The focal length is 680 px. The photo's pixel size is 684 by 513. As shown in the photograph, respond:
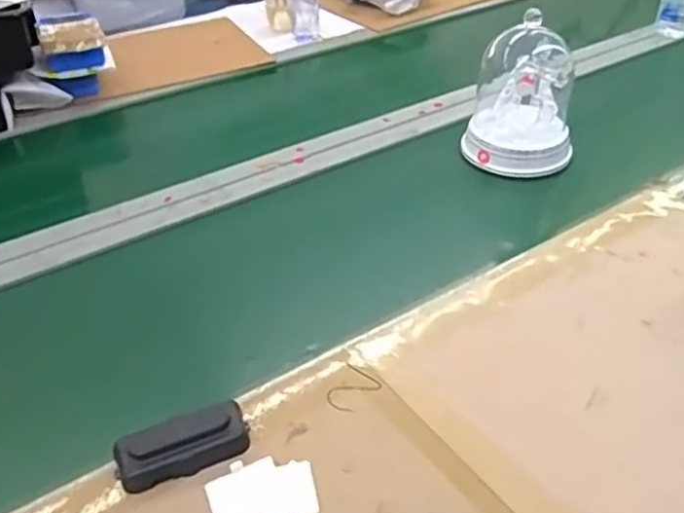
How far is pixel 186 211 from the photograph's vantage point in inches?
35.27

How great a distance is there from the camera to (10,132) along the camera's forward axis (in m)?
1.108

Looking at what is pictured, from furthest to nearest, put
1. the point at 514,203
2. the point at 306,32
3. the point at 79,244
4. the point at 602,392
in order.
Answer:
the point at 306,32 → the point at 514,203 → the point at 79,244 → the point at 602,392

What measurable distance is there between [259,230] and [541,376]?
1.209ft

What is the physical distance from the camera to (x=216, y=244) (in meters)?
0.798

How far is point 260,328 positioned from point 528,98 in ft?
1.749

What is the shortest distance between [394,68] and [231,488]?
113.6 centimetres

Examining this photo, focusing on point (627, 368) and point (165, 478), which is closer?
point (165, 478)

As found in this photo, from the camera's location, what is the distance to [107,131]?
46.81 inches

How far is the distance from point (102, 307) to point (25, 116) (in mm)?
557

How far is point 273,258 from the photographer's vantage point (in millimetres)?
837

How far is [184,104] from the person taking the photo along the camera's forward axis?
4.088ft

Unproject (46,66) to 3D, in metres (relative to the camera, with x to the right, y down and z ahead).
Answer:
(-0.482, -0.311, 1.103)

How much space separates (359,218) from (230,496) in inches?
16.57

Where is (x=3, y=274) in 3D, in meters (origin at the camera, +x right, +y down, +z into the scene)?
(-0.397, 0.020, 0.811)

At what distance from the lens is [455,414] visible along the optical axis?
2.022 ft

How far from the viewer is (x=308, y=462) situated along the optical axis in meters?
0.580

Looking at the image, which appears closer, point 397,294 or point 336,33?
point 397,294

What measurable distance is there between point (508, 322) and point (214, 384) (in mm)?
336

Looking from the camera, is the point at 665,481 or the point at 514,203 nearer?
the point at 665,481

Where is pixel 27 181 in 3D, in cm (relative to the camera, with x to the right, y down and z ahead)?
(-49.3, -12.0, 107.5)

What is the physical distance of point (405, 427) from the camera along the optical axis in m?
0.609

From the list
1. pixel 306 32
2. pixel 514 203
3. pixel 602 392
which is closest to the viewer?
pixel 602 392
